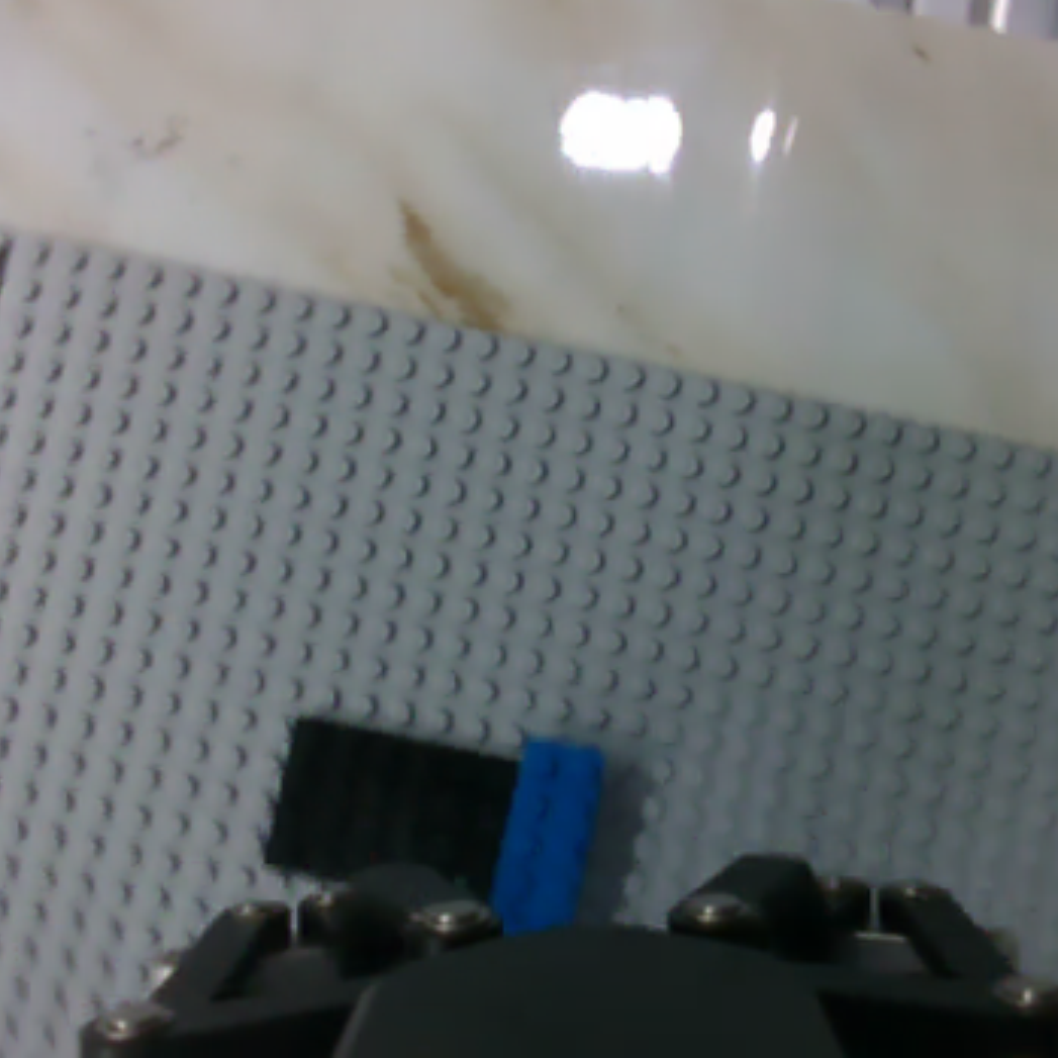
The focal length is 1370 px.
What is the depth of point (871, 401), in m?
0.29
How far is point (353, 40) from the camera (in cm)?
29.5
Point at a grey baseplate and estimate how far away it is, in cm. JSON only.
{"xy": [313, 507], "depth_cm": 28.7}
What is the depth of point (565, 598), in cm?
28.6
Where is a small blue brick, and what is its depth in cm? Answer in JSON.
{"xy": [562, 768], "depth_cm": 27.1}
